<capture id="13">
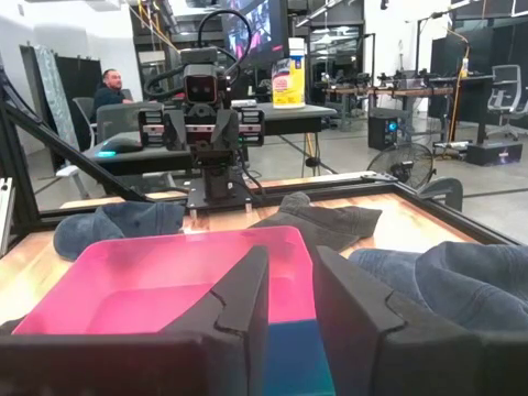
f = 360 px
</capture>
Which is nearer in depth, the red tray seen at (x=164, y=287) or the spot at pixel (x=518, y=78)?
the red tray seen at (x=164, y=287)
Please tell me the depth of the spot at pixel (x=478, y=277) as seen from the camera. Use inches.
~15.5 inches
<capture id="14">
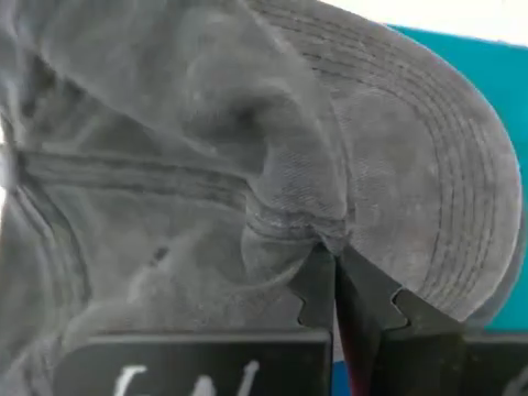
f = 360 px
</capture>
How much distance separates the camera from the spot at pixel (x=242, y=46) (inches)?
~4.2 inches
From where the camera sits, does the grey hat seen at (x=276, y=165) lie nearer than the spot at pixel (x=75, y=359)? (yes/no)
no
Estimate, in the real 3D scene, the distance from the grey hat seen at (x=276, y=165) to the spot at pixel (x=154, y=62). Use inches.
~2.2 inches
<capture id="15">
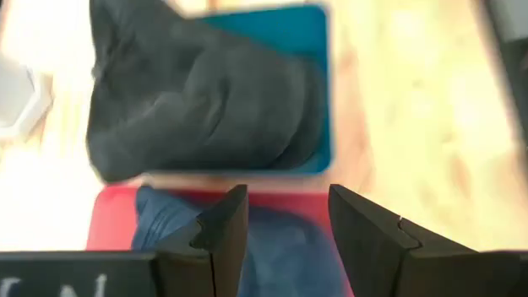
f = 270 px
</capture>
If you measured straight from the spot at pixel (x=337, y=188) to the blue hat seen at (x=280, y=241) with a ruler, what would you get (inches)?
~6.1 inches
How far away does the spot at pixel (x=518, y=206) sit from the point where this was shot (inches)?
~10.4 inches
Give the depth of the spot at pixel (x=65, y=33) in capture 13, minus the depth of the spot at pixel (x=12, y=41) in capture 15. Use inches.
148.2 inches
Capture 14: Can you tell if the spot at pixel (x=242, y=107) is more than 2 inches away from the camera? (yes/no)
yes
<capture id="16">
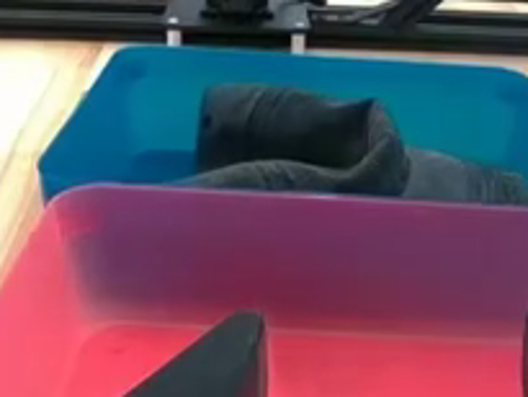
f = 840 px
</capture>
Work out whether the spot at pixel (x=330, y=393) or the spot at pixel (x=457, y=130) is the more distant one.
the spot at pixel (x=457, y=130)
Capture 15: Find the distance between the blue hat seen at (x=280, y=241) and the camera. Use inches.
~9.5 inches
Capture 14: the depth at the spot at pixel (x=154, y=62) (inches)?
~4.8 inches
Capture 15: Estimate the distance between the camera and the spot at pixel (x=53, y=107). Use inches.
~16.1 inches
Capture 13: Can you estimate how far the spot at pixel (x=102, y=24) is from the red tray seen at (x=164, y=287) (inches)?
~189.3 inches
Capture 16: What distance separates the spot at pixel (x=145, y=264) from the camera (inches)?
~14.6 inches
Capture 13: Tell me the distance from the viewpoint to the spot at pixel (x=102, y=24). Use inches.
~169.1 inches
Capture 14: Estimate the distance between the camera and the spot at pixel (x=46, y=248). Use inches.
~5.9 inches
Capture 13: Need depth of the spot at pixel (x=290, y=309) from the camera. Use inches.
~15.9 inches
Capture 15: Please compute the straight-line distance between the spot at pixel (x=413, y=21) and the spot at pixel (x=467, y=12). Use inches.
~2.4 inches
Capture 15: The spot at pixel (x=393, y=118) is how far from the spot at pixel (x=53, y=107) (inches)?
~18.7 inches
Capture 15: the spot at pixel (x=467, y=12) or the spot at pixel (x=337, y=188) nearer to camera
the spot at pixel (x=337, y=188)
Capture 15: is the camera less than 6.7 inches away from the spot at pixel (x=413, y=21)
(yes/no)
no
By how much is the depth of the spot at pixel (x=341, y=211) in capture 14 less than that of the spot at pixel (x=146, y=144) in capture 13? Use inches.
17.1 inches
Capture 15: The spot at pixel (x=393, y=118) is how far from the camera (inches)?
~12.1 inches
